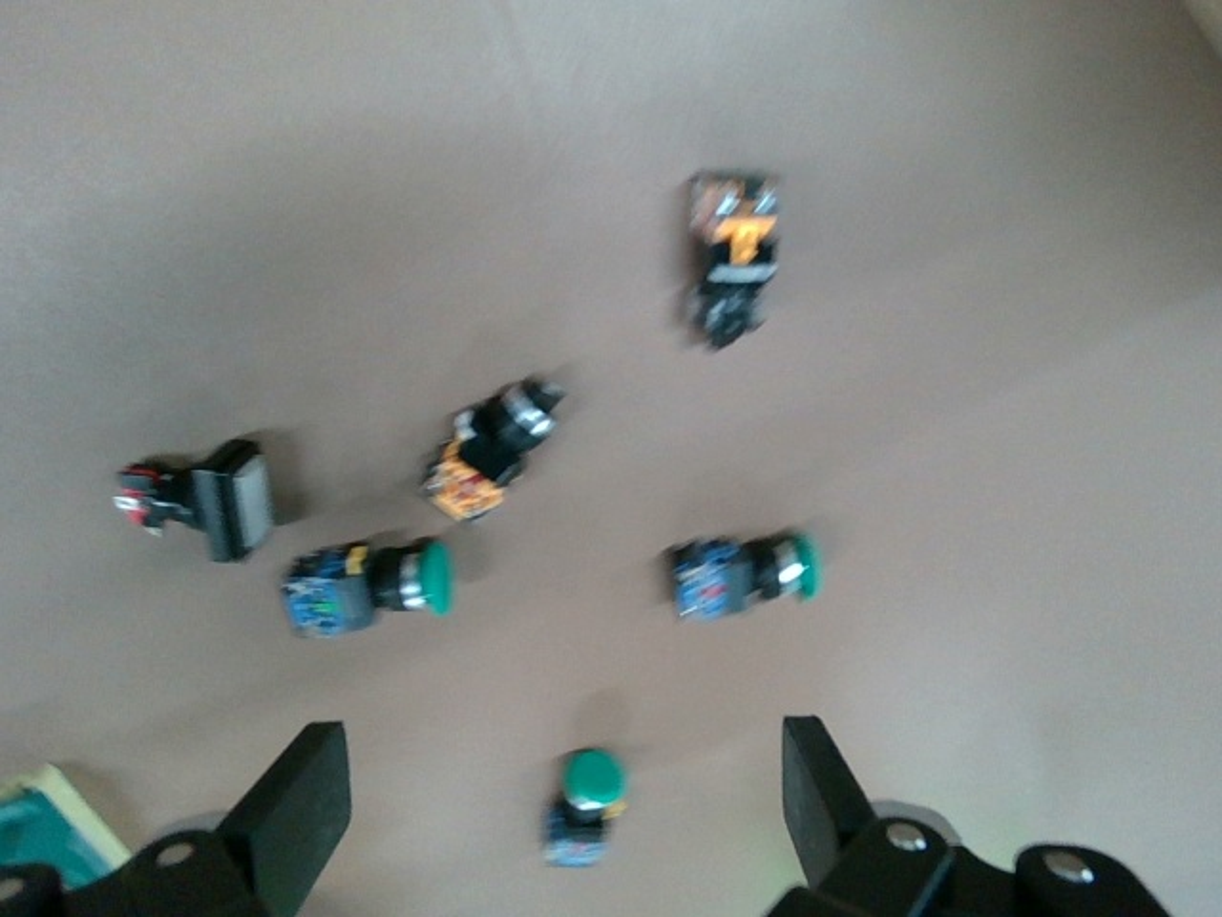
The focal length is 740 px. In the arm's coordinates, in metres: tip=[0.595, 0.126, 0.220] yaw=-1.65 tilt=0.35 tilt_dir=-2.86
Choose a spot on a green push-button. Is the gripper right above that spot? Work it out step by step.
Green push-button: pixel (589, 799)
Where the gripper would land: (532, 405)
Offset right in the image ~ 0.019 m
Offset up in the image ~ -0.255 m
Image right, in the arm's axes = (cos(yaw), sin(yaw)) = (cos(-1.65), sin(-1.65)) = (-0.079, -0.997)
Image up, in the arm's axes = (-sin(yaw), cos(yaw)) = (0.997, -0.079)
Move = offset right * image right + offset up * image up = 0.019 * (-0.079, -0.997) + (-0.255) * (0.997, -0.079) = (-0.256, 0.001) m
New position = tip + move = (0.595, 0.126) + (-0.256, 0.001) = (0.339, 0.127) m
Length of the move = sqrt((-0.256)**2 + 0.001**2) = 0.256 m
Lined up (within 0.02 m)? 0.256 >= 0.02, so no
